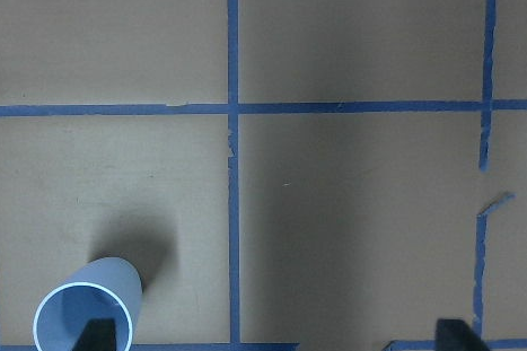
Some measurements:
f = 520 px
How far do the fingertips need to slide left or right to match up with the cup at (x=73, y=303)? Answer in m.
left by 0.158 m
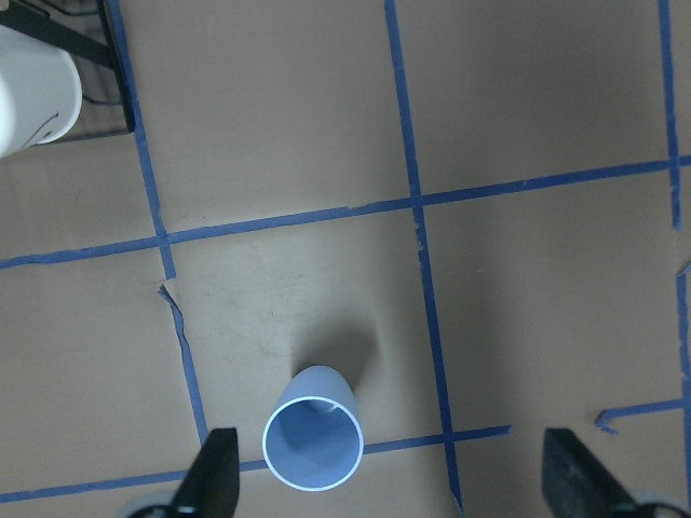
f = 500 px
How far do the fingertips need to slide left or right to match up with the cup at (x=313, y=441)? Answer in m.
left by 0.046 m
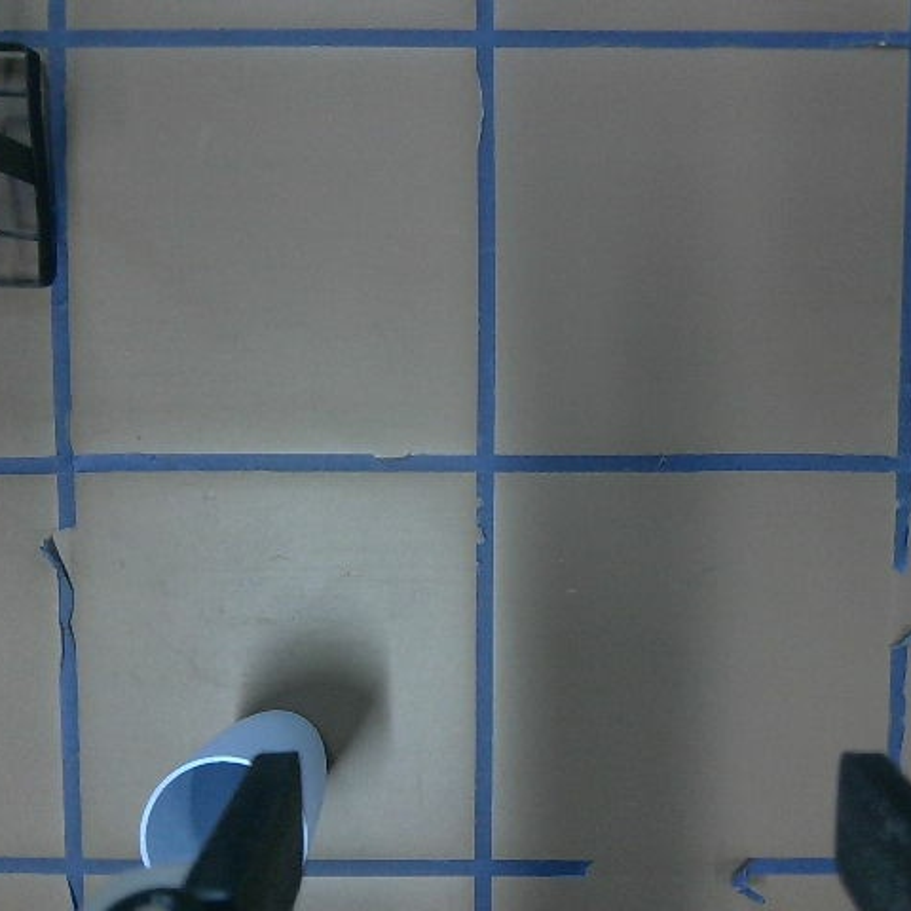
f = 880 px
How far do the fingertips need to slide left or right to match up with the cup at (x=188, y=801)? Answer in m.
left by 0.171 m
